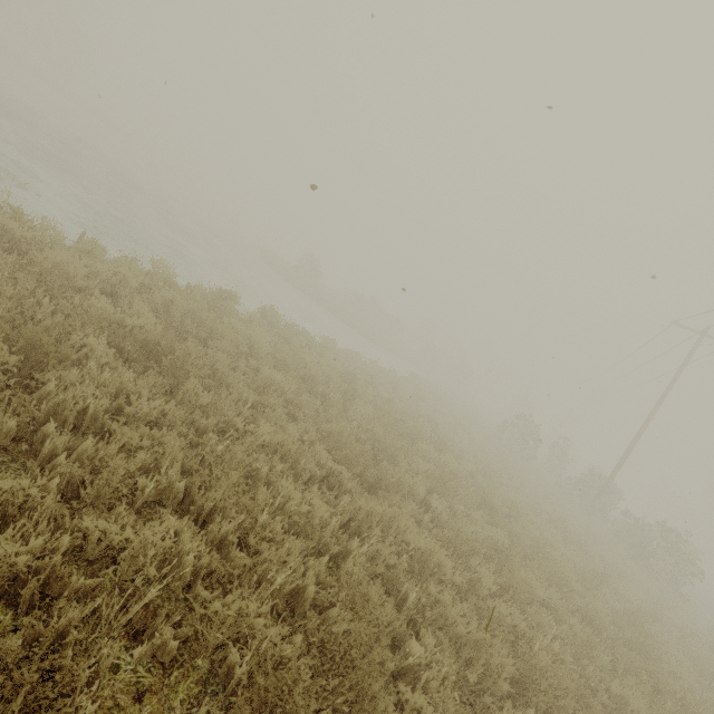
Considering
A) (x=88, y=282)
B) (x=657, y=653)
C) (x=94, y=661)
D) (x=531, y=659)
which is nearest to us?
(x=94, y=661)

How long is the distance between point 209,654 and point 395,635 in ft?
6.98

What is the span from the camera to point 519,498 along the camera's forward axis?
1188 centimetres

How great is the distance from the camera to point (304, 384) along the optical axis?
27.5 feet

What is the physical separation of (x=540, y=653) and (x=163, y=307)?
755 cm

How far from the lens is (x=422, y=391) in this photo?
58.9ft

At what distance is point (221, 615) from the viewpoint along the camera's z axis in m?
2.46

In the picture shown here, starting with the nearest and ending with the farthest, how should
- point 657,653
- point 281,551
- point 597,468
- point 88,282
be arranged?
point 281,551 < point 88,282 < point 657,653 < point 597,468

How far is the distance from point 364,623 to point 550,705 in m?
2.71

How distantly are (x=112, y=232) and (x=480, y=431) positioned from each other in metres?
20.2

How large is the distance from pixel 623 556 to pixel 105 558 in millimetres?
18431

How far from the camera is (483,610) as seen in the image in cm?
500

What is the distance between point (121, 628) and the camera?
242 centimetres

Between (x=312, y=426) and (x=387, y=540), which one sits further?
(x=312, y=426)

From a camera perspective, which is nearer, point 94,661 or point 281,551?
point 94,661

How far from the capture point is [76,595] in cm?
238

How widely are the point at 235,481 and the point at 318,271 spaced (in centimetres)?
3063

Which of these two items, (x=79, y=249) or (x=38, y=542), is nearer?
(x=38, y=542)
